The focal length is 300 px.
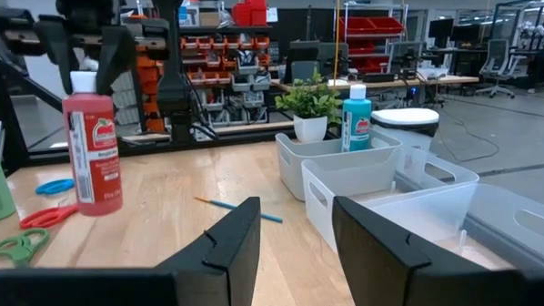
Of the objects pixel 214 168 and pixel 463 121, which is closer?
pixel 214 168

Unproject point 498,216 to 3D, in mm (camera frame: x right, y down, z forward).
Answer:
(257, 72, 332)

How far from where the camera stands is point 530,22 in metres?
4.485

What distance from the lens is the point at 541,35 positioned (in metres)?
4.463

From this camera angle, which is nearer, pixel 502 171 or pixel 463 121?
pixel 502 171

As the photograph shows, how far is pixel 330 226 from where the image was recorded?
0.359 meters

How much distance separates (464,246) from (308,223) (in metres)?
0.195

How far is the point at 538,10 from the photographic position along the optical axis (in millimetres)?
4442

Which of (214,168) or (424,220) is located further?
(214,168)

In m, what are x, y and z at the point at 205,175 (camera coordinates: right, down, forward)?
(-0.135, 0.045, 0.590)

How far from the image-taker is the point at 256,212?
3.51 inches

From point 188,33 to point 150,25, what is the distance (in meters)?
2.189

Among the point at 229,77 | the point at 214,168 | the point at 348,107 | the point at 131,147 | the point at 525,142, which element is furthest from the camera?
the point at 525,142

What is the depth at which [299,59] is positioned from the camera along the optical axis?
2.480m

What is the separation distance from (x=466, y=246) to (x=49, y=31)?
0.542m

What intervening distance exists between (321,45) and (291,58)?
0.330 metres

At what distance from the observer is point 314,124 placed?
0.735m

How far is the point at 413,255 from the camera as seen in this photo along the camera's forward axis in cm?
6.3

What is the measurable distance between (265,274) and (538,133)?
4.561m

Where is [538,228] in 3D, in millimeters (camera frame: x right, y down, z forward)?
(272, 77, 299)

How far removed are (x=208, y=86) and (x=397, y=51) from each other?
7.970 ft

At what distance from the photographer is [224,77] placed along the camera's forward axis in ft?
7.835

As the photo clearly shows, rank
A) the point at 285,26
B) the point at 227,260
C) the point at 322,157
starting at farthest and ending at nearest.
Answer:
the point at 285,26 → the point at 322,157 → the point at 227,260
